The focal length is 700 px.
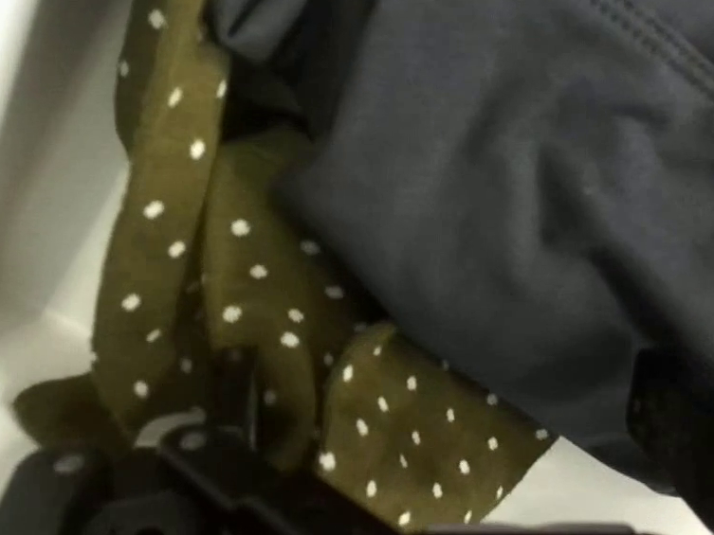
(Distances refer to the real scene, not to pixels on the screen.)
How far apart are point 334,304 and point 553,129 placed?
59 mm

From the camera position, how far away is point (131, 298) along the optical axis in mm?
139

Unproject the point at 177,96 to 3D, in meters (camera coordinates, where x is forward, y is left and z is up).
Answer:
(0.124, 0.032, 0.031)

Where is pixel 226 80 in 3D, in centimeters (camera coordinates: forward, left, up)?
(12.9, 2.5, 3.5)

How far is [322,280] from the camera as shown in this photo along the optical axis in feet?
0.50

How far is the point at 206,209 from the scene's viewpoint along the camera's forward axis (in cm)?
14.1

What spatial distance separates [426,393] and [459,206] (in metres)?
0.05

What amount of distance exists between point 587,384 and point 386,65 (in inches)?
3.40

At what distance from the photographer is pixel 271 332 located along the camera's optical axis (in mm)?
149

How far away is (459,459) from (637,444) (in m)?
0.04

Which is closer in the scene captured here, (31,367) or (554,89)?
(554,89)

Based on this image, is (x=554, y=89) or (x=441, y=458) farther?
(x=441, y=458)

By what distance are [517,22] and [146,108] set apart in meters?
0.07

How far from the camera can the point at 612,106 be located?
0.13 metres

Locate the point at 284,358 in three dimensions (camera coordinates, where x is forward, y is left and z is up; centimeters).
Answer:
(15.0, 1.6, -2.0)

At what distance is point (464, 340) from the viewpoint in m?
0.15

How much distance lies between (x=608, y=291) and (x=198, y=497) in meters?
0.09

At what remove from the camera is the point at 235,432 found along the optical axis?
0.397ft

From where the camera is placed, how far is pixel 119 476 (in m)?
0.11

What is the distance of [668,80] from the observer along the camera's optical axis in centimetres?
12.5
